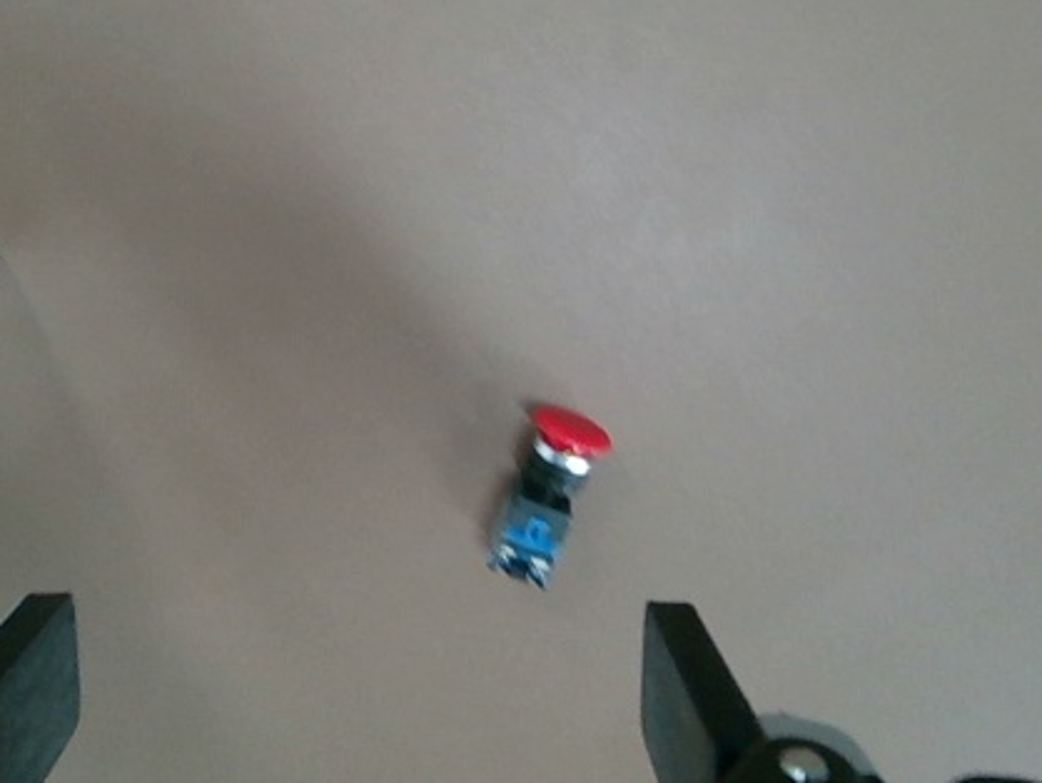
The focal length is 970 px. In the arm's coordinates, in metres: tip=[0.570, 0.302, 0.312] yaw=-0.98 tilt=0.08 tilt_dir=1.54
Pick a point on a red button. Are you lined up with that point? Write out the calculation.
Red button: pixel (549, 485)
Going straight down, the gripper lands at: (445, 348)
Error right in the image: about 0.049 m
Error up in the image: about -0.059 m
Image right, in the arm's axes = (cos(yaw), sin(yaw)) = (cos(-0.98), sin(-0.98)) = (0.557, -0.830)
Image up, in the arm's axes = (-sin(yaw), cos(yaw)) = (0.830, 0.557)
Move = error right * image right + error up * image up = 0.049 * (0.557, -0.830) + (-0.059) * (0.830, 0.557) = (-0.022, -0.074) m
Goal = tip + move = (0.570, 0.302) + (-0.022, -0.074) = (0.548, 0.228) m
Distance to move = sqrt((-0.022)^2 + (-0.074)^2) = 0.077 m
Lined up (within 0.02 m)? 0.077 >= 0.02, so no
